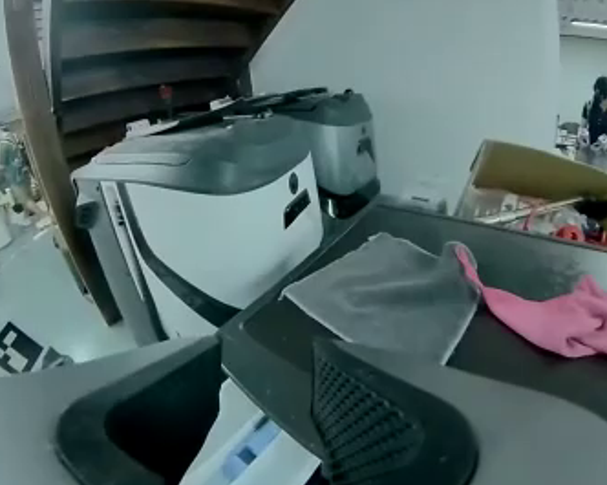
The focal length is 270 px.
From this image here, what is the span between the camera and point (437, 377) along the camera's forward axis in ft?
0.238

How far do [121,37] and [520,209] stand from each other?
166.7 centimetres

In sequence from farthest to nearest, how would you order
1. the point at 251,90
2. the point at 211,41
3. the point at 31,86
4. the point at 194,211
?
the point at 251,90 > the point at 211,41 > the point at 31,86 > the point at 194,211

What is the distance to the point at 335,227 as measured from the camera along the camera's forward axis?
110.4 centimetres

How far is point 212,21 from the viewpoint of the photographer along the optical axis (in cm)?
115.0

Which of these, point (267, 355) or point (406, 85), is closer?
point (267, 355)

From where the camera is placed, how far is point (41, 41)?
721 mm

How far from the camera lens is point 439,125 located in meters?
1.175

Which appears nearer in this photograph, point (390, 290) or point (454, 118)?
point (390, 290)

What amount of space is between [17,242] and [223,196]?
4132 millimetres

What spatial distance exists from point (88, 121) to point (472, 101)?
194.5 centimetres

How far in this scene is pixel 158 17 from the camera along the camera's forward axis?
3.045ft

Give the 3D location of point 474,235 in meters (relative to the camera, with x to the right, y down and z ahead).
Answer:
(0.343, -0.008, 0.519)

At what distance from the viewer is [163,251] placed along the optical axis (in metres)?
0.571

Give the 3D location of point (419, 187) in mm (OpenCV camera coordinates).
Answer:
(509, -229, 1156)

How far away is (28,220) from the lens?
123.35 inches

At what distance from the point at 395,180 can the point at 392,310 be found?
1206 mm

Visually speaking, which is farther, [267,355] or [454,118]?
[454,118]

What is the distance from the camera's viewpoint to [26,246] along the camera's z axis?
245.3 cm

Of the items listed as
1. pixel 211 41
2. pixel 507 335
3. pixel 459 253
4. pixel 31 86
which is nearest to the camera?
pixel 507 335

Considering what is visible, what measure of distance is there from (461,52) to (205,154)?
1189mm

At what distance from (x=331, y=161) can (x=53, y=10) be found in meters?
1.192

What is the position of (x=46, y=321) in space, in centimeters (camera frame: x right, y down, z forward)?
(-180.8, 63.3, 148.6)
